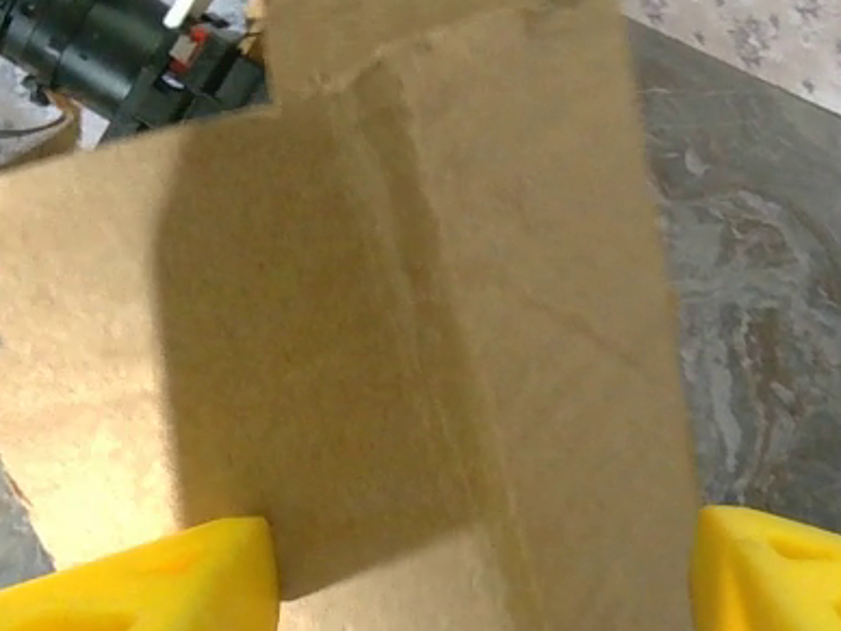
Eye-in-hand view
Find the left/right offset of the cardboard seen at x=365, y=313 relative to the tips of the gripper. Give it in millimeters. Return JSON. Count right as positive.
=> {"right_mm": -12}
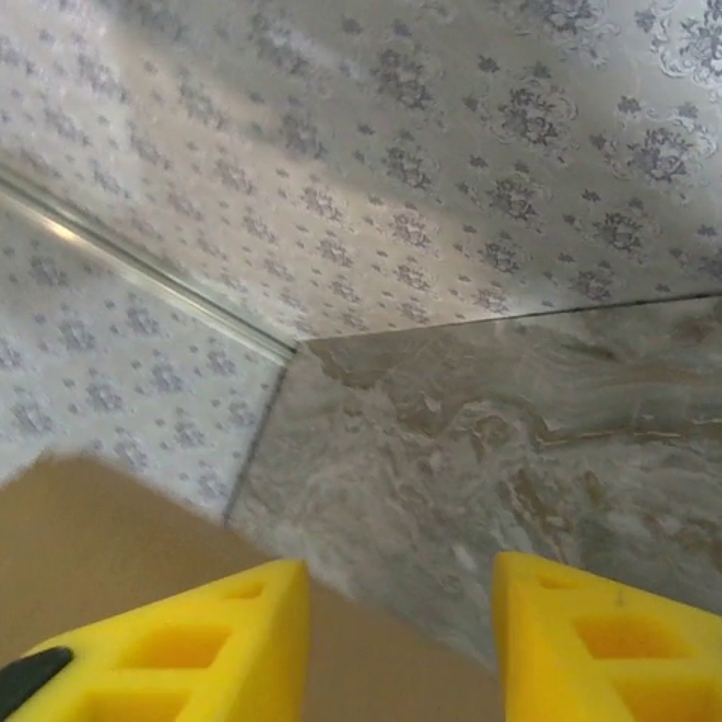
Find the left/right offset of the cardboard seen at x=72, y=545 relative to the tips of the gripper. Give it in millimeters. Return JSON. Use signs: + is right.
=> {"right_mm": -68}
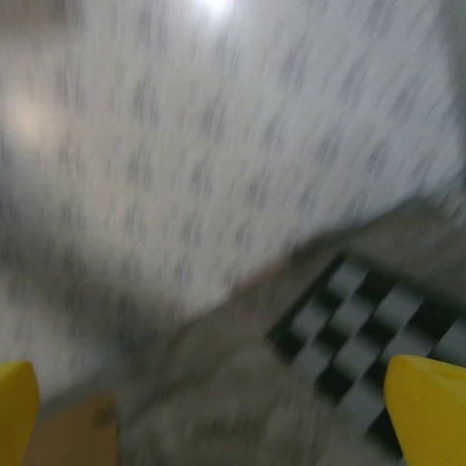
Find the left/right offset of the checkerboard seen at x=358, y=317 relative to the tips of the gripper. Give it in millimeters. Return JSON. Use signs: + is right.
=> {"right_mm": 191}
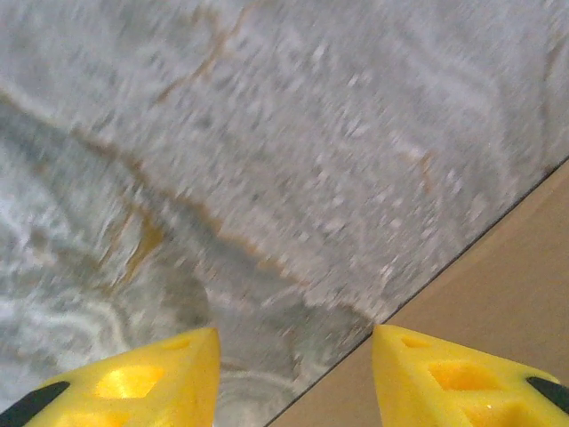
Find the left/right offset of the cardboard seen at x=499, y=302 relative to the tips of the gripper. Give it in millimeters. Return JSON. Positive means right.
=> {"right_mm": 77}
